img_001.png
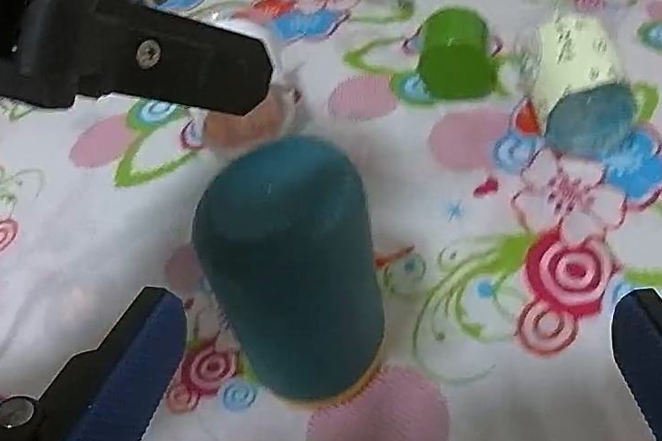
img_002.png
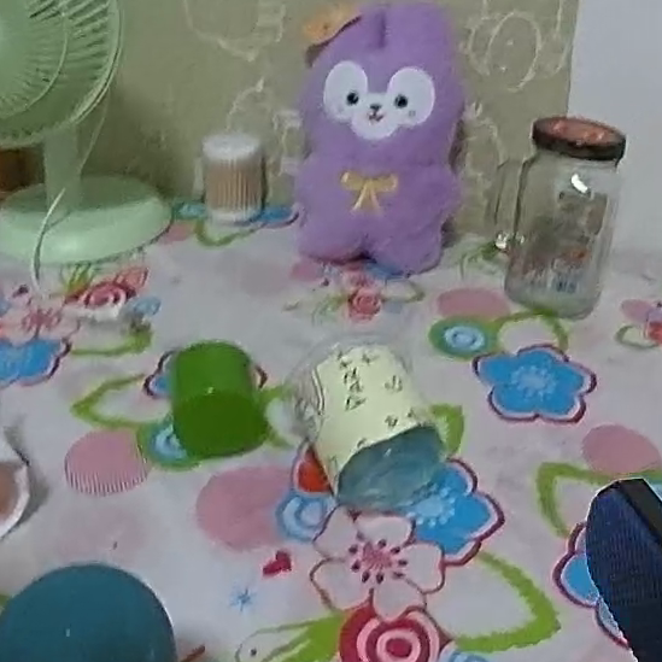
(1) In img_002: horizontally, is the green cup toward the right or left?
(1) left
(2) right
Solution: 1
